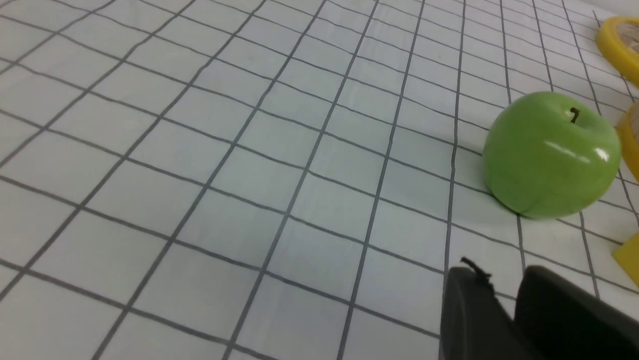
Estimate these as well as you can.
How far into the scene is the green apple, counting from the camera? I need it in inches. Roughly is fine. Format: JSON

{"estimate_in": 11}

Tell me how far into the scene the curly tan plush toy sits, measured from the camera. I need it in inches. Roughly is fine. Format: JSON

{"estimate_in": null}

